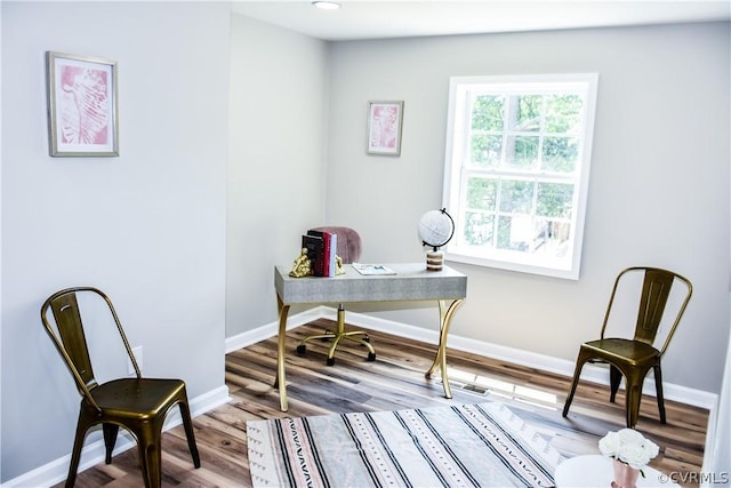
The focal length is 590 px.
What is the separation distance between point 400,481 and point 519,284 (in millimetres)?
1988

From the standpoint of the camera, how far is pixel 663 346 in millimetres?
3586

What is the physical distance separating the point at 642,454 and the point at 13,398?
7.82 ft

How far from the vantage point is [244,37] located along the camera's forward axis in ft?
13.3

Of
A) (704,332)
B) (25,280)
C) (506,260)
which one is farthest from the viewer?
(506,260)

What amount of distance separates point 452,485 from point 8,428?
1.93 meters

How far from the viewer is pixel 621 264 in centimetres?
388

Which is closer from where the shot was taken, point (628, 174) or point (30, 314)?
point (30, 314)

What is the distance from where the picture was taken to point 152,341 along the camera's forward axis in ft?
9.86

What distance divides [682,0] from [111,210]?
3.01 metres

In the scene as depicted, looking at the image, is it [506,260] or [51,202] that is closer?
[51,202]

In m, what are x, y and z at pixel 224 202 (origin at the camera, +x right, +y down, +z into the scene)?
(-0.79, -0.23, 3.32)

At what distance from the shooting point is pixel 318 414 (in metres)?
3.38

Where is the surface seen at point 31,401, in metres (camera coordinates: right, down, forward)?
(-1.42, 0.67, 2.51)

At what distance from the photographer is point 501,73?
13.6 ft

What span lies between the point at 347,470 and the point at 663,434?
1.82 m

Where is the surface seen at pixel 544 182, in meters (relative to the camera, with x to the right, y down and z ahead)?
(1.26, -0.44, 4.18)

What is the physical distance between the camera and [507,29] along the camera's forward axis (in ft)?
13.0

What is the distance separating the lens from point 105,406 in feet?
7.93

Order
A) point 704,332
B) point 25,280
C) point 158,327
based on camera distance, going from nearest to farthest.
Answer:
1. point 25,280
2. point 158,327
3. point 704,332

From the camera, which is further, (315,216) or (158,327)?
(315,216)

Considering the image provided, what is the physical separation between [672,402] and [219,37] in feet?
11.4

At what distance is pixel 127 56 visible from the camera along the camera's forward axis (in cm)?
269
